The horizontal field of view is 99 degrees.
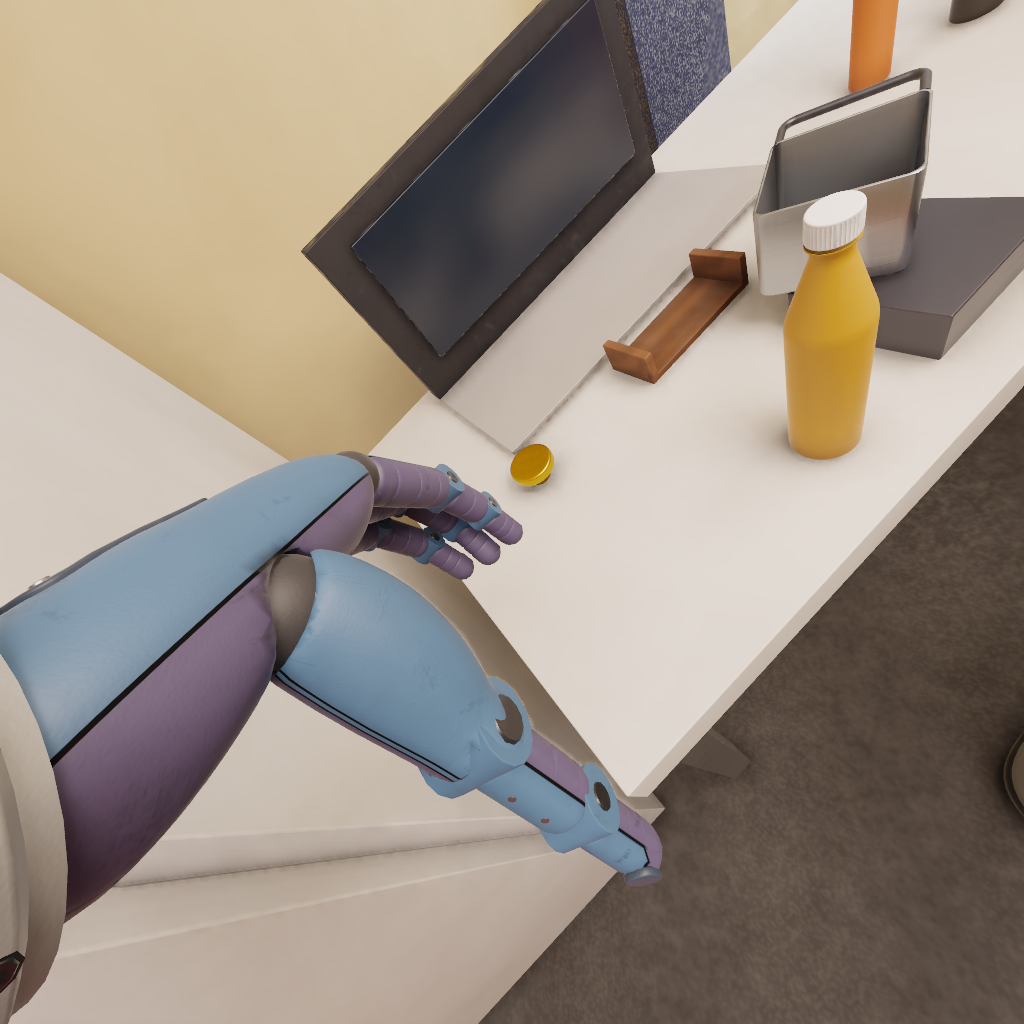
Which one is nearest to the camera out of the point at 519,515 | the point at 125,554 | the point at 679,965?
the point at 125,554

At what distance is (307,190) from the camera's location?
0.825 meters

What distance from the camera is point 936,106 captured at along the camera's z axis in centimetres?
53.9

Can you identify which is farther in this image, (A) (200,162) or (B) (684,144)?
(B) (684,144)

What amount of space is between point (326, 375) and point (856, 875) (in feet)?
4.728

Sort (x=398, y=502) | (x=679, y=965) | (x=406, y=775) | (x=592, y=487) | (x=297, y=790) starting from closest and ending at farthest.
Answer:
(x=398, y=502)
(x=297, y=790)
(x=406, y=775)
(x=592, y=487)
(x=679, y=965)

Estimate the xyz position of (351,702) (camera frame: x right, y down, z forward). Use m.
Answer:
(-0.030, 0.036, 0.082)

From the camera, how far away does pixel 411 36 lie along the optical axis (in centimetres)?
79.8

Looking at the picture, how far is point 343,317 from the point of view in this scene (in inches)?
37.92

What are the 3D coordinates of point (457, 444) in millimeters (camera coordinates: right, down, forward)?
(-89, -110, 700)

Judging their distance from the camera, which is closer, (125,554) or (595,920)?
(125,554)

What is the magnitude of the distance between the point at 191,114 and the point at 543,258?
615mm

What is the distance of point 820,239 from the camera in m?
0.255

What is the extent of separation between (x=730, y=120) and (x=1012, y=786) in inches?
47.60

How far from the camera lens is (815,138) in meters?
0.423

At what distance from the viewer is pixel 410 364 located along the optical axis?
2.330 ft

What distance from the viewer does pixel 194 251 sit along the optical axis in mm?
782

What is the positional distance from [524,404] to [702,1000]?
111.0 centimetres

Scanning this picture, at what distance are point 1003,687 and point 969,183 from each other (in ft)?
2.791

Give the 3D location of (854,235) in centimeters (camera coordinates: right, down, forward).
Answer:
(19.9, -16.0, 25.0)

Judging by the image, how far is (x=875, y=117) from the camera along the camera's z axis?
39.6 cm

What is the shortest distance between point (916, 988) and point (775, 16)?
215.4cm

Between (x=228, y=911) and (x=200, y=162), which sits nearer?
(x=228, y=911)
